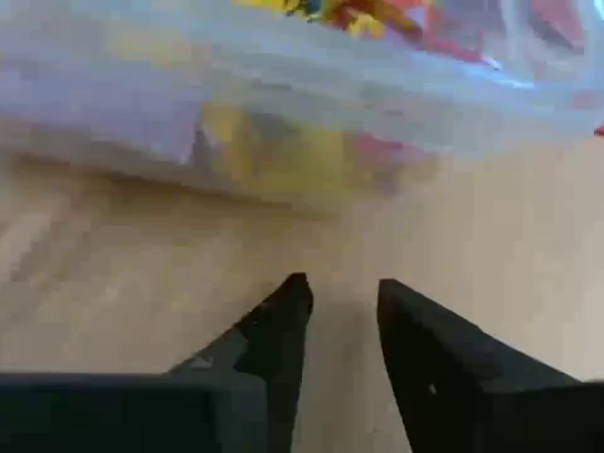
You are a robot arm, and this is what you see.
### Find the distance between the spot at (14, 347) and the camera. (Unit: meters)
About 0.089 meters.

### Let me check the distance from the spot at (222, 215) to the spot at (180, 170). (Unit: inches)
About 0.7 inches.

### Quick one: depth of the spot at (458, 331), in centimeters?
About 7.4 centimeters.

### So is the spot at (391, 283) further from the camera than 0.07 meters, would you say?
Yes.

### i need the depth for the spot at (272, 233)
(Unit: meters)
About 0.123 meters.

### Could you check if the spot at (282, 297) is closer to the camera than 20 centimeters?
Yes.

